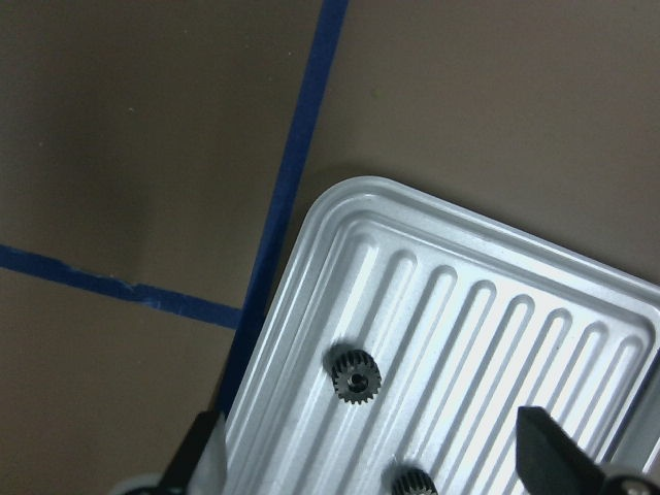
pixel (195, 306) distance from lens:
0.21 meters.
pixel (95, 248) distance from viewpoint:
0.20 meters.
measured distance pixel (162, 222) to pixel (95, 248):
0.03 meters.
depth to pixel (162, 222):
0.20 meters.
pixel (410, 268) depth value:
0.21 meters.
